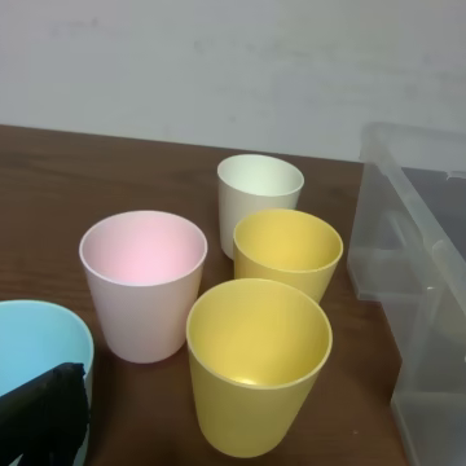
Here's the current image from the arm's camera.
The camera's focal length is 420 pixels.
Q1. In a per-half count of items, which half's total, left or right, does the pink cup at [143, 250] not add to?
A1. Right.

Q2. After turning the printed photo 360 degrees, which side of the white cup at [260, 180] is the blue cup at [1, 342] on, right or left?
A2. Left.

Q3. If the picture were rotated 90 degrees to the right, would the blue cup at [1, 342] sit below or above the pink cup at [143, 250]?
A3. Above.

Q4. In a camera frame with z pointing forward, is the z-offset from the blue cup at [1, 342] to the white cup at [260, 180] negative or positive?
A4. Positive.

Q5. A robot ignoring depth compares the image sizes of the white cup at [260, 180] and the blue cup at [1, 342]. Would it underestimate or overestimate the true size of the blue cup at [1, 342] relative to the white cup at [260, 180]?
A5. Overestimate.

Q6. Measuring distance in pixels from the image's bottom edge, which of the pink cup at [143, 250] or the blue cup at [1, 342] is closer?
A6. The blue cup.

